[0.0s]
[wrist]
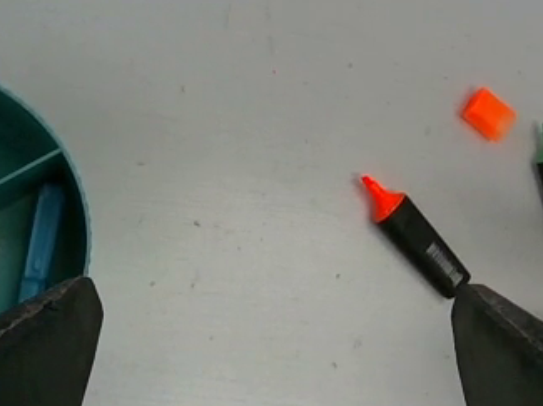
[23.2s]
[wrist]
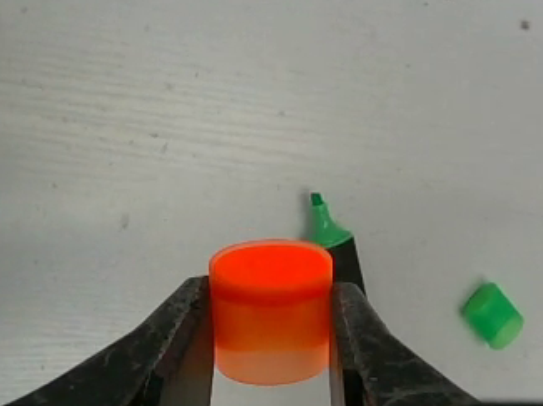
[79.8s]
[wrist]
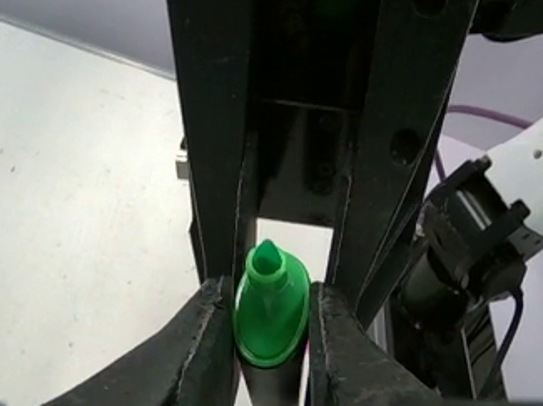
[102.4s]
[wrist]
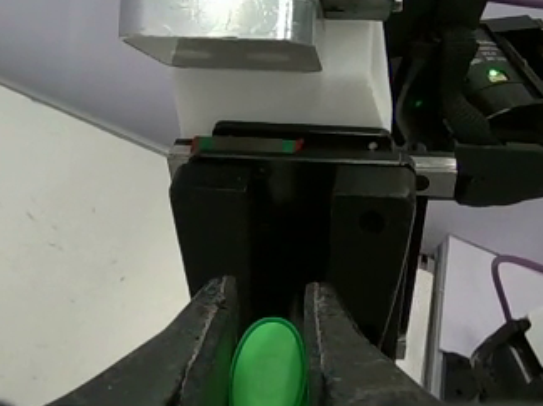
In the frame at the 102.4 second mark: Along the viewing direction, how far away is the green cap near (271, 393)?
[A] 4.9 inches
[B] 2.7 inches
[A]
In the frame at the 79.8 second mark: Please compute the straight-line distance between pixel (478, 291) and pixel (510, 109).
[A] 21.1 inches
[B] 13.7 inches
[B]
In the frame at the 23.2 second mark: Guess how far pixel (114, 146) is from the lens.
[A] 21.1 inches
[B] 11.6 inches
[B]
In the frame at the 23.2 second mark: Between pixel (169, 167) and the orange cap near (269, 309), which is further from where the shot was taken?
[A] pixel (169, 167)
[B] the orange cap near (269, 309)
[A]
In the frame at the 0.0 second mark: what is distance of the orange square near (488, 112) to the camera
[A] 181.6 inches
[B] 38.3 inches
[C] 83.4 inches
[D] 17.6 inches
[D]
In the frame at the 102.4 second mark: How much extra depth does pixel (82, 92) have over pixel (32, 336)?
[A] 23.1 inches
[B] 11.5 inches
[B]
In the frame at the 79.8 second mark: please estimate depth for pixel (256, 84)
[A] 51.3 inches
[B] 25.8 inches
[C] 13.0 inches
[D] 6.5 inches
[D]
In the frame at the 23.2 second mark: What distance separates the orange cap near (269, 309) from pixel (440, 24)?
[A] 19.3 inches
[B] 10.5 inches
[B]
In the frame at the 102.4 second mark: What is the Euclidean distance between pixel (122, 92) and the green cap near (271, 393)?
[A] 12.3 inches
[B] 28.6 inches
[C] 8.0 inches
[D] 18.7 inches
[B]
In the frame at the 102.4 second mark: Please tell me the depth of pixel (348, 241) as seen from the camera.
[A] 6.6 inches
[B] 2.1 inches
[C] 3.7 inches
[A]
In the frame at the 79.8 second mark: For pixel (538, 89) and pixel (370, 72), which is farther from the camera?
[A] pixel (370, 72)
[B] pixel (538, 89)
[B]
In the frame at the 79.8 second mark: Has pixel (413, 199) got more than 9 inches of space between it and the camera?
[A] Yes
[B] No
[B]
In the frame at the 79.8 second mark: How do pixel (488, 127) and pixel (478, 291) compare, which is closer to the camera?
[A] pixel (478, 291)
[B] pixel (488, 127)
[A]
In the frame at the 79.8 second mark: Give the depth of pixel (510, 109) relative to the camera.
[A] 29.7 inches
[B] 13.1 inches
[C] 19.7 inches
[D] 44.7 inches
[A]
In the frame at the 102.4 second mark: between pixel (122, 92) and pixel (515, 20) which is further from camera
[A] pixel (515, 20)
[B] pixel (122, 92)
[B]
